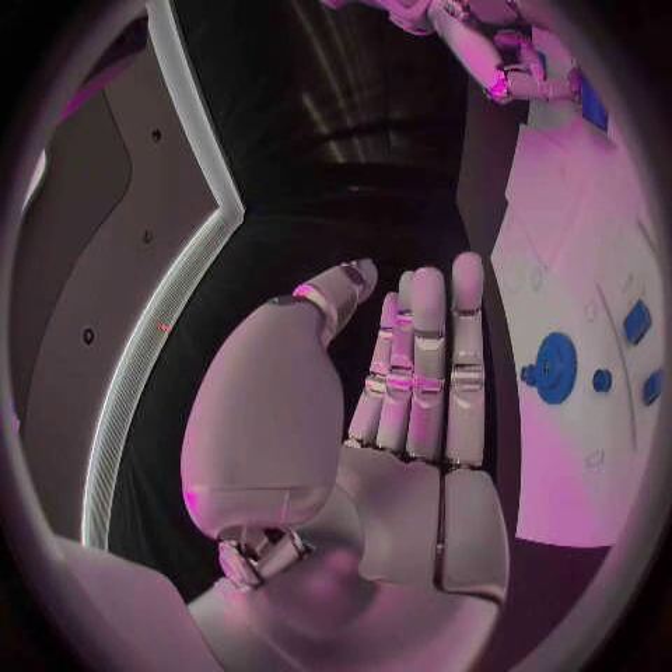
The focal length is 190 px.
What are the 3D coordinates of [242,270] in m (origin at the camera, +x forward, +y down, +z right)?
(0.963, -0.296, -0.537)

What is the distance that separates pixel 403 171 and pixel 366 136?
222 mm

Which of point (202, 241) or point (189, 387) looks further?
point (202, 241)

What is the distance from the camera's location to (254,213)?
3.996 ft

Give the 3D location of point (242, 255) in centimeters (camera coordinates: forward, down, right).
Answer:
(102.3, -39.3, -57.8)

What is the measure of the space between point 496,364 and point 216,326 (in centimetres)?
108.1

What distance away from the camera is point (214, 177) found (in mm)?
967

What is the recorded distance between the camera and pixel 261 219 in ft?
3.757

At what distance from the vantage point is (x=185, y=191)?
33.92 inches

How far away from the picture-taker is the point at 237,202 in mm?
1147

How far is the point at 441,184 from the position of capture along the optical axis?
70.2 centimetres

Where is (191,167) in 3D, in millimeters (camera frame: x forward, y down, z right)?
(819, -879, -955)

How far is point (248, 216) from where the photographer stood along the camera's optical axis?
47.88 inches

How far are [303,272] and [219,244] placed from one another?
0.784 meters

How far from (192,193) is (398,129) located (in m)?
1.261

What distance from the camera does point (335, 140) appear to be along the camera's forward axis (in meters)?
0.753

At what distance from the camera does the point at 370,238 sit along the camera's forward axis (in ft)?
2.620

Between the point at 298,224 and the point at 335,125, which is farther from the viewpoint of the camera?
the point at 298,224

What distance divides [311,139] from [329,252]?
0.522 m

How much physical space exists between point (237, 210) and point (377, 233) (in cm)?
106.1
